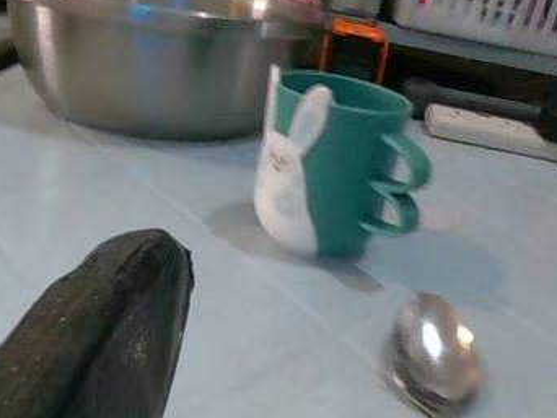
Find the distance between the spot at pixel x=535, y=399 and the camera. 30.0 centimetres.
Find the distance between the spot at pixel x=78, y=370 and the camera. 6.5 centimetres.
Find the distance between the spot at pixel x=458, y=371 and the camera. 27.6 centimetres.
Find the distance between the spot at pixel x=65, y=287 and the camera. 8.1 centimetres.
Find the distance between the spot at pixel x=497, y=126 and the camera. 64.2 centimetres.
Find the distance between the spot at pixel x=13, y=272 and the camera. 33.8 centimetres.
